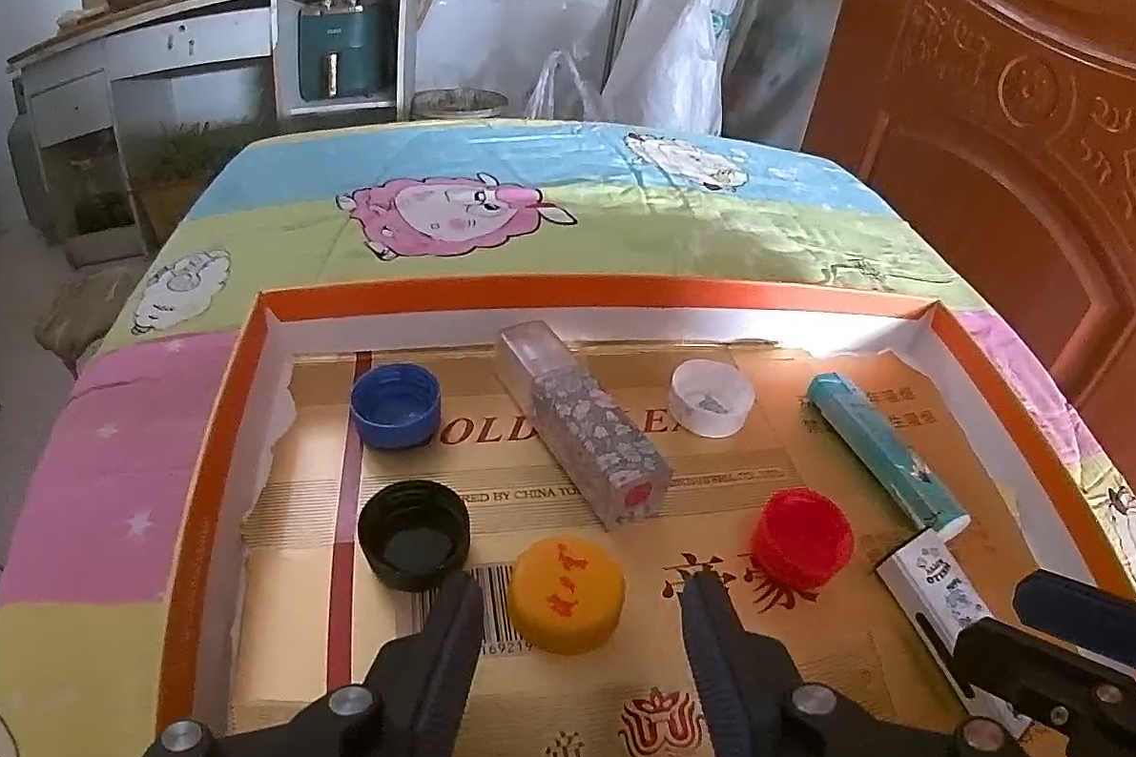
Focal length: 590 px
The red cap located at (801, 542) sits 16.0cm from the camera.
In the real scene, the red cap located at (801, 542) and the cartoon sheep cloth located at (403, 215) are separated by 26.1cm, point to point.
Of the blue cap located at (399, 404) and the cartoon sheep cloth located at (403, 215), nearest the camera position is the blue cap.
